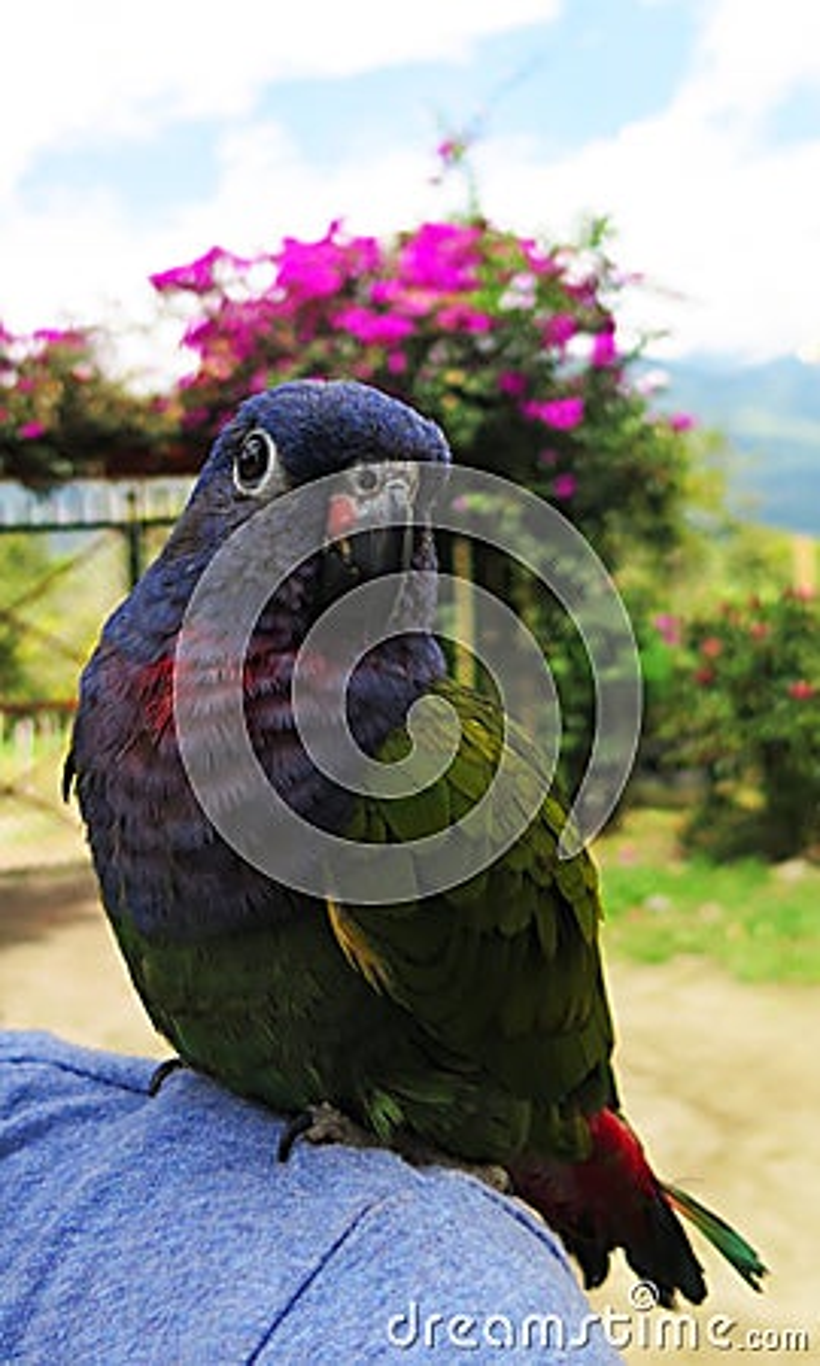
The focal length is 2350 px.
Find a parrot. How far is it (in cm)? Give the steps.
Location: (320, 963)
Endpoints: (201, 472), (593, 1282)
Span in the image = √((593 - 201)² + (1282 - 472)²) = 900 px
Actual span ≈ 21.0 cm
Depth = focal length · actual span / span in the image = 2350 · 21.0 / 900 = 54.8 cm
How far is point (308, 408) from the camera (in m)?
0.53
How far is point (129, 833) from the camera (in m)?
0.54
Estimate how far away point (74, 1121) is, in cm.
58.1
